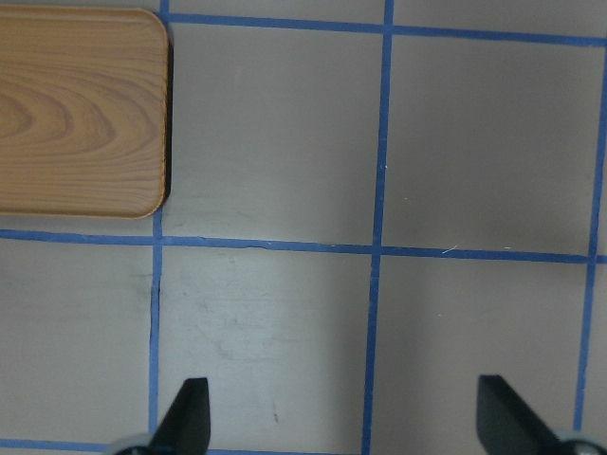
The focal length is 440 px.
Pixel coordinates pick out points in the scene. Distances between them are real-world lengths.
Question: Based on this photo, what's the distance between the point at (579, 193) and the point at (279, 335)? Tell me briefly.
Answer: About 36.9 cm, straight-line.

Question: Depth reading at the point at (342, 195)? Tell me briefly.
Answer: Looks like 48.2 cm.

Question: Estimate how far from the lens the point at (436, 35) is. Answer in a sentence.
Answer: It's about 47.4 cm away.

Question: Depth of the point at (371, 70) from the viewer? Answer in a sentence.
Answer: I'd estimate 47.5 cm.

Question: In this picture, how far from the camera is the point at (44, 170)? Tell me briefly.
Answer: About 47.5 cm from the camera.

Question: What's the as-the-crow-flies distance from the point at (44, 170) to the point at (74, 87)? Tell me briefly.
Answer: Approximately 9.5 cm.

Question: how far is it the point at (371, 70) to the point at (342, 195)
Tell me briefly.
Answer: Best guess: 13.9 cm.

